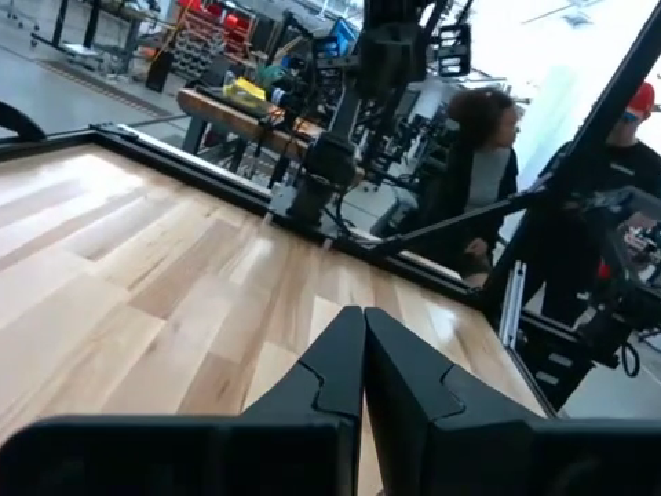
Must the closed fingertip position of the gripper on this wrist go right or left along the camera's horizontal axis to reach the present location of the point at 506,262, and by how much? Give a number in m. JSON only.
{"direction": "right", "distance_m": 0.296}

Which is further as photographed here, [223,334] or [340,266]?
[340,266]

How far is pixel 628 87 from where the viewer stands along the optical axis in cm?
66.2

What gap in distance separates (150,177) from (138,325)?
39.1 centimetres

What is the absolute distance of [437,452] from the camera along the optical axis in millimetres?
56

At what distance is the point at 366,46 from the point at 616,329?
0.683 meters

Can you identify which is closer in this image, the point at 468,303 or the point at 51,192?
the point at 51,192

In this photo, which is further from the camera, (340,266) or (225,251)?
(340,266)

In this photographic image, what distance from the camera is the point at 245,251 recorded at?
60.2cm

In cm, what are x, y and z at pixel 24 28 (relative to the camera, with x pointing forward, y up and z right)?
(504.3, 250.5, -349.5)

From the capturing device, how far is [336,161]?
28.46 inches

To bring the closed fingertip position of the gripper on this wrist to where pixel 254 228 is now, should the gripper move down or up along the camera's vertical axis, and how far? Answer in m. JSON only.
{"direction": "up", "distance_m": 0.051}

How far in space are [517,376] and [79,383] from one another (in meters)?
0.539

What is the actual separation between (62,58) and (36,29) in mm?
571

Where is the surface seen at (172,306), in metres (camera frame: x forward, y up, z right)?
(0.422, -0.056, -0.150)

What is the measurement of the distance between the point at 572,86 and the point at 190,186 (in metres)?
4.867

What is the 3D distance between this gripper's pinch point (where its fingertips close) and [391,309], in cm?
54.0

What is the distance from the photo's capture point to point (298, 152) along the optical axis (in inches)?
68.51

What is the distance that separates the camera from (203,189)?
751mm

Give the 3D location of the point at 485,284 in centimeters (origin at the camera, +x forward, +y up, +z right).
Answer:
(80.0, -6.6, 27.8)

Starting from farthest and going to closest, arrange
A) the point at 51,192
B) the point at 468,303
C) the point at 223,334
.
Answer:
the point at 468,303 > the point at 51,192 > the point at 223,334

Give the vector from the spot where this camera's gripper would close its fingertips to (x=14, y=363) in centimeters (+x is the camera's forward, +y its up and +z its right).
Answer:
(18.1, -5.6, -21.9)

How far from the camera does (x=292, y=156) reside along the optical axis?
174.2cm

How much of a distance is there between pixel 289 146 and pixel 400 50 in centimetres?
125.8

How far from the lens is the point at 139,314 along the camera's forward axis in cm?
38.9

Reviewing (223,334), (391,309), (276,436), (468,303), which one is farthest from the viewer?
(468,303)

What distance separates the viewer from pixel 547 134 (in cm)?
463.7
